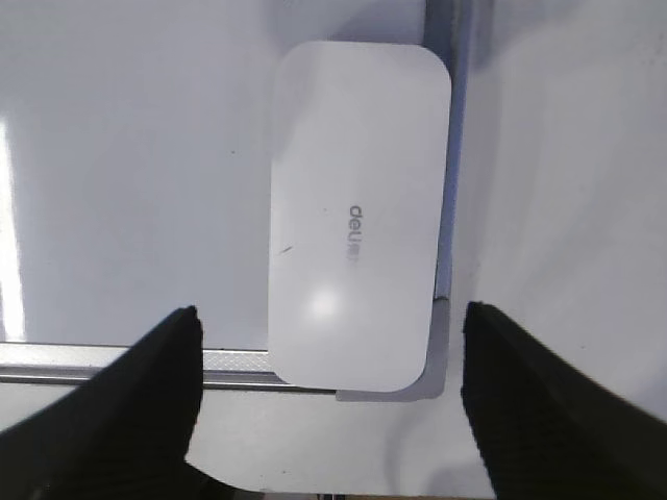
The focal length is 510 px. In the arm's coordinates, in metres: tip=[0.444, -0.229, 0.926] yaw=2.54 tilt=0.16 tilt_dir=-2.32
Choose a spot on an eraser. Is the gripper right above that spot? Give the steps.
Eraser: pixel (356, 214)
Spot straight below the gripper: (323, 254)
Gap right in the image ≈ 0.011 m
Gap up in the image ≈ 0.015 m
Image right, in the arm's axes = (cos(yaw), sin(yaw)) = (cos(2.54), sin(2.54)) = (-0.824, 0.566)
Image up, in the arm's axes = (-sin(yaw), cos(yaw)) = (-0.566, -0.824)
Move = gap right · image right + gap up · image up = 0.011 · (-0.824, 0.566) + 0.015 · (-0.566, -0.824) = (-0.018, -0.006) m
New position = tip + move = (0.444, -0.229) + (-0.018, -0.006) = (0.426, -0.235) m
Distance to move = √((-0.018)² + (-0.006)²) = 0.019 m
Lined up (within 0.02 m)? 0.019 < 0.02, so yes
